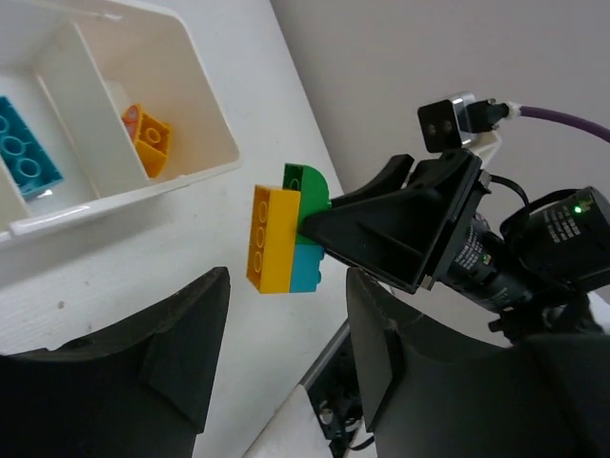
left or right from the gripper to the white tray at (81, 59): left
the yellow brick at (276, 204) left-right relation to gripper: left
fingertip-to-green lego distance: 89 mm
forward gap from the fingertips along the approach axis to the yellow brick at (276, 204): 70 mm
